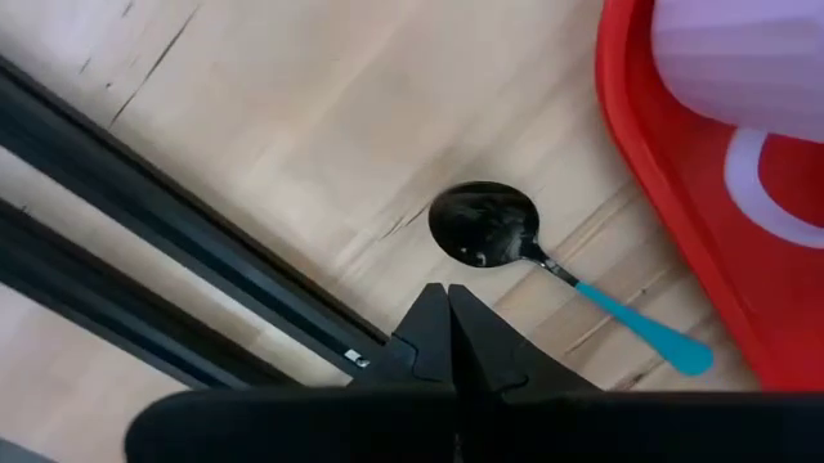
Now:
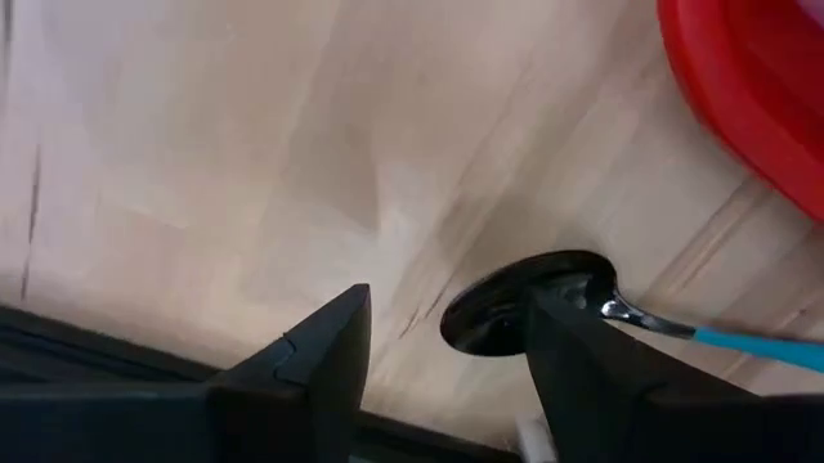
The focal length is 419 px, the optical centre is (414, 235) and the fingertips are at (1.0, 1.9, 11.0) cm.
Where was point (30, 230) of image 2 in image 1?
[147, 75]
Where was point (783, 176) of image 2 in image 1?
[650, 187]
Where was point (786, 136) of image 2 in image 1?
[651, 158]
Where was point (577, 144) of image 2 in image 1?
[536, 129]
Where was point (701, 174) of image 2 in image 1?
[602, 171]
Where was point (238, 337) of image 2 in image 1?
[263, 204]
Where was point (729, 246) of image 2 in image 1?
[608, 229]
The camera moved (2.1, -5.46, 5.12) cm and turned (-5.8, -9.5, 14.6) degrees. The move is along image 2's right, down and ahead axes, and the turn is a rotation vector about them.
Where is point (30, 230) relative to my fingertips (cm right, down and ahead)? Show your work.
Same point in image 1: (147, 75)
Lens distortion: small
With the camera's turn undone = (147, 75) rotated by (5.8, 9.5, -14.6) degrees = (195, 103)
Shift in x = 195 - 30 = 165 px
Pixels from centre = 195 - 414 = -219 px
Depth = (focal length · move right - pixels from centre · move ahead) / shift = (419 · 2.1 - (-219) · 5.12) / 165 = (879.9 - (-1121.28)) / 165 = 2001.18 / 165 = 12.1 cm
Right of the camera ≈ -11.3 cm
Down from the camera ≈ -0.1 cm
From the fingertips = (right, down, depth) - fingertips = (-11.3, -0.1, 12.1) - (1.0, 1.9, 11.0) = (-12.3, -2.0, 1.1) cm
Between the fingers? no
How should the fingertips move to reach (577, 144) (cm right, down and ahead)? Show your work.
Same point in image 1: (536, 129)
Lens distortion: small
With the camera's turn undone = (536, 129) rotated by (5.8, 9.5, -14.6) degrees = (581, 35)
Shift in y = 35 - 144 = -109 px
Pixels from centre = 35 - 235 = -200 px
Depth = (focal length · move down - pixels from centre · move ahead) / shift = (419 · (-5.46) - (-200) · 5.12) / (-109) = (-2287.74 - (-1024)) / (-109) = -1263.74 / (-109) = 11.6 cm
Right of the camera = (x - centre x) · depth / focal length = (577 - 414) · 11.6 / 419 = 4.5 cm
Down from the camera = (y - centre y) · depth / focal length = (144 - 235) · 11.6 / 419 = -2.5 cm
From the fingertips = (right, down, depth) - fingertips = (4.5, -2.5, 11.6) - (1.0, 1.9, 11.0) = (3.5, -4.4, 0.6) cm
Between the fingers? no
